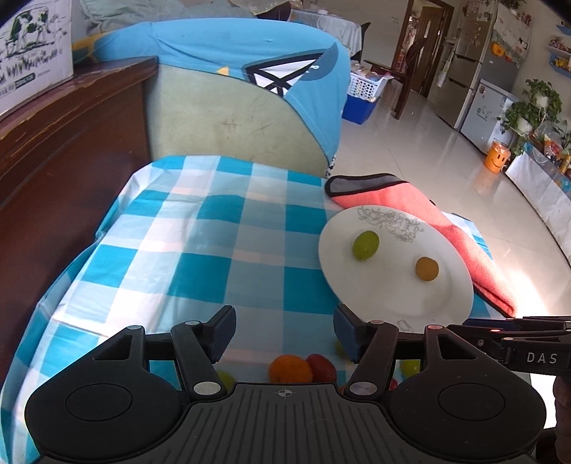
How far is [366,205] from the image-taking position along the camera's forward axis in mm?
358

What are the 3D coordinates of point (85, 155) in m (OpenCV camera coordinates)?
(-0.227, -0.103, 0.225)

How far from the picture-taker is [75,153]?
205 mm

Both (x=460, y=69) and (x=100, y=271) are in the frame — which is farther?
(x=460, y=69)

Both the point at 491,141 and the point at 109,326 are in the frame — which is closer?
the point at 109,326

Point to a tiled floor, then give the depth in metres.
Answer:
(428, 150), 1.611 metres

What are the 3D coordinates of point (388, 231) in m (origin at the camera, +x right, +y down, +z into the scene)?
(0.137, -0.020, 0.341)

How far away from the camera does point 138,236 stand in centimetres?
28.3

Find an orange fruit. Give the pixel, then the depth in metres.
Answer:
(290, 369), 0.180 metres

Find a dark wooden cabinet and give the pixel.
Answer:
(53, 160)

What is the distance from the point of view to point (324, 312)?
0.251 metres

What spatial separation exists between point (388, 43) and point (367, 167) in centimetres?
373.4

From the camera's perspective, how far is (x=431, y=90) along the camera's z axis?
303.0 centimetres

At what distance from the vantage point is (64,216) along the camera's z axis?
210 mm

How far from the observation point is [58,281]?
20.2 cm

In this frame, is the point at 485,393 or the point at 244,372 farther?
the point at 244,372

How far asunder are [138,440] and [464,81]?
3467mm

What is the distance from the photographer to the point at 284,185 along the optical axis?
0.398m

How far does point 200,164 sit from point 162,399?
0.396 meters

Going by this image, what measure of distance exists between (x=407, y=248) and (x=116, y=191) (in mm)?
407

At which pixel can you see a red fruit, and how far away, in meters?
(321, 367), 0.193 meters
